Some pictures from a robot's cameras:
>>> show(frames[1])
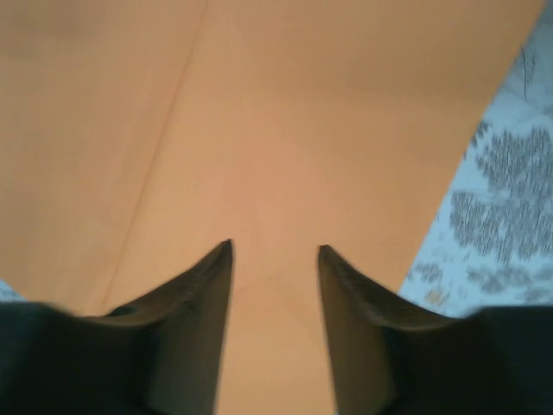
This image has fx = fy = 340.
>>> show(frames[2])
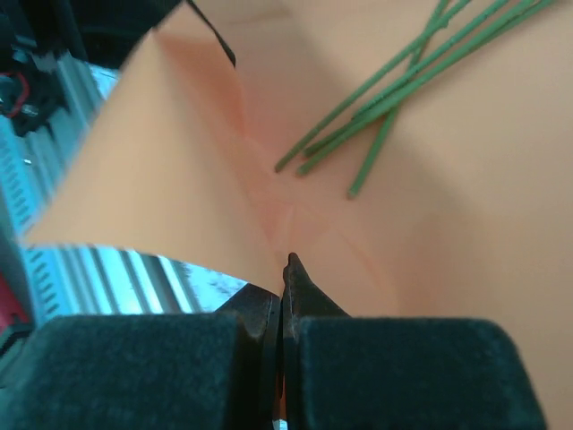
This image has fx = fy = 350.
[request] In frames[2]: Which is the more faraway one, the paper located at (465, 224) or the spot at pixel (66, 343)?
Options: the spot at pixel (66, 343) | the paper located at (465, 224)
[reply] the paper located at (465, 224)
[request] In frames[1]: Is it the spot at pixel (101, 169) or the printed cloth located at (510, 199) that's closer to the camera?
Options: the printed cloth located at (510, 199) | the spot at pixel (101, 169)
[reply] the printed cloth located at (510, 199)
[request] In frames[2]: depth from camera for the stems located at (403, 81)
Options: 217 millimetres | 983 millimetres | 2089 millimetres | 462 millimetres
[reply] 217 millimetres
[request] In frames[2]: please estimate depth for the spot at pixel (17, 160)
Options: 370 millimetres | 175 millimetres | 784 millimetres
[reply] 370 millimetres
